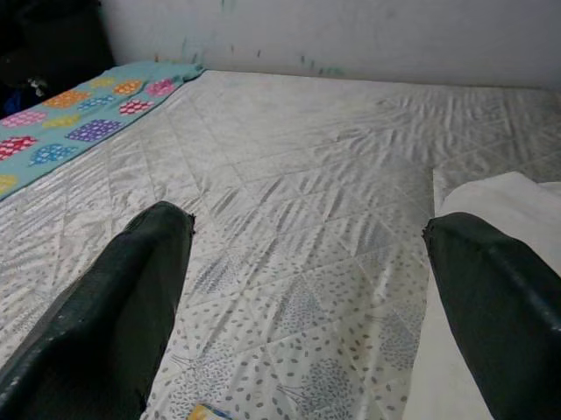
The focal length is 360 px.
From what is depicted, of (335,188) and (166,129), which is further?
(166,129)

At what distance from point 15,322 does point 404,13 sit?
4.101ft

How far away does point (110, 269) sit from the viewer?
6.5 cm

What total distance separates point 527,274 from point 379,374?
425mm

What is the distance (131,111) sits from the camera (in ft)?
3.862

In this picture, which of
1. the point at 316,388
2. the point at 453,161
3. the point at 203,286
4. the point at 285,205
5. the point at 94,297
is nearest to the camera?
the point at 94,297

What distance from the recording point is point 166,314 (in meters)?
0.084

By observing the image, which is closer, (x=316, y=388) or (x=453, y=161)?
(x=316, y=388)

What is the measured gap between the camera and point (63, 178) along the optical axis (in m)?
0.873

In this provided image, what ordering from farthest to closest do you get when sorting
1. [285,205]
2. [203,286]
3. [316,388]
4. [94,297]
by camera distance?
1. [285,205]
2. [203,286]
3. [316,388]
4. [94,297]

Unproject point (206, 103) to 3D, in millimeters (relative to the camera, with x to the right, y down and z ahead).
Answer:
(-244, -345, 1190)

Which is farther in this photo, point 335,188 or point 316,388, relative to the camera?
point 335,188

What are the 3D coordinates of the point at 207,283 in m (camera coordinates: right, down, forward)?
(-0.114, 0.121, 0.564)

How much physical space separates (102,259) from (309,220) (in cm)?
61.2

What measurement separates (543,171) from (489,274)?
84.9 centimetres

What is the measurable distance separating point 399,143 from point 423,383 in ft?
2.101

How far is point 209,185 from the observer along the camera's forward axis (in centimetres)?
78.9

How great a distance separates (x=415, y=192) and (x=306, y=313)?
0.365m

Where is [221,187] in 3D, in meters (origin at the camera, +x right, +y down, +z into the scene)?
(-0.127, -0.042, 0.779)

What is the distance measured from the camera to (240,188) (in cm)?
77.1

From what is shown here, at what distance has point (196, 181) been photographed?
0.807 metres

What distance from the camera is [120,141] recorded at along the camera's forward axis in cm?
101.2

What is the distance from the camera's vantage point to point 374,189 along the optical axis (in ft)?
2.421
